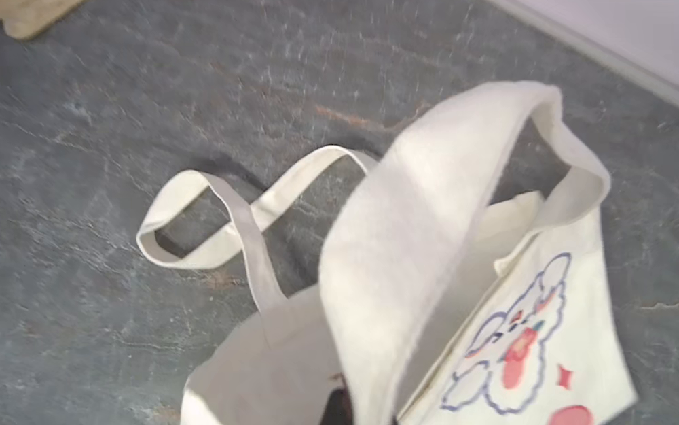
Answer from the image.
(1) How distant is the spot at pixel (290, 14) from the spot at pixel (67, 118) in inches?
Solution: 9.3
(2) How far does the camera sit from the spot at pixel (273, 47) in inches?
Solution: 17.7
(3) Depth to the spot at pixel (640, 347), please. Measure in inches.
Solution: 15.2
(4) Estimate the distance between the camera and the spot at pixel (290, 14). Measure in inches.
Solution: 18.0
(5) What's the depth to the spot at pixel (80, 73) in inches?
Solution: 17.4
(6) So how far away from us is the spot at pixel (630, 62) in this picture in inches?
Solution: 17.2
